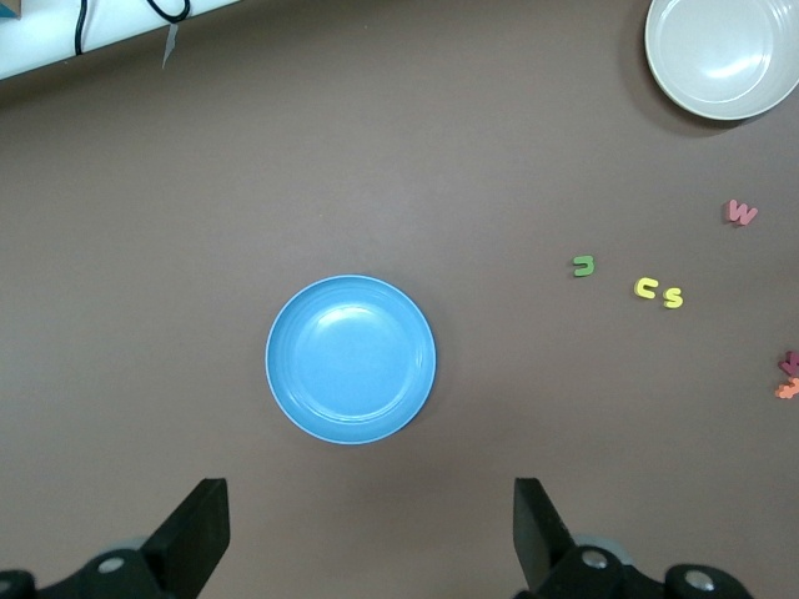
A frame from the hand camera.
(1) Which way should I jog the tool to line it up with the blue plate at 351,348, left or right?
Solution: With respect to the fingers, the blue plate at 351,348 is located on the left.
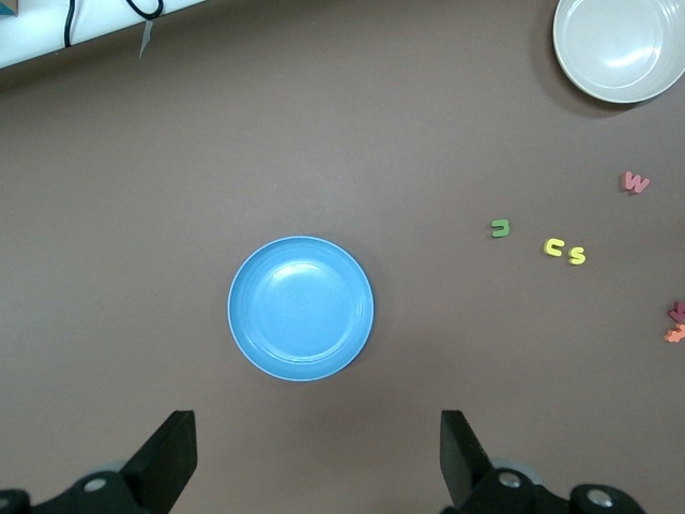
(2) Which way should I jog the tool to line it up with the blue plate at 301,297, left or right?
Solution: With respect to the fingers, the blue plate at 301,297 is located on the left.
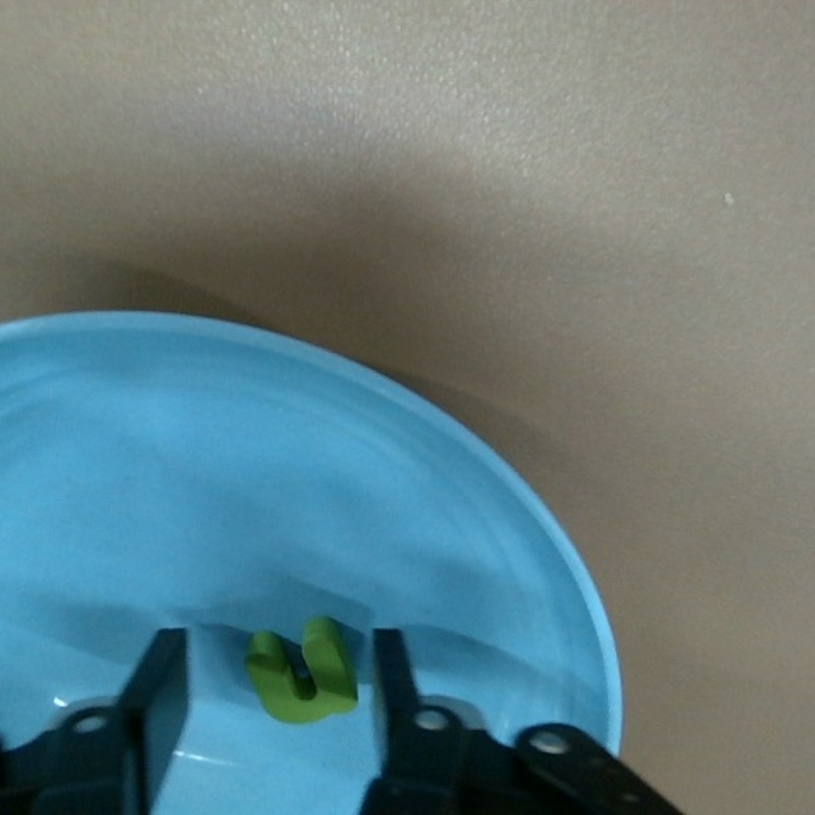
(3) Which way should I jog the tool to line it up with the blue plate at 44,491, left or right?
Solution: With respect to the fingers, the blue plate at 44,491 is located on the left.
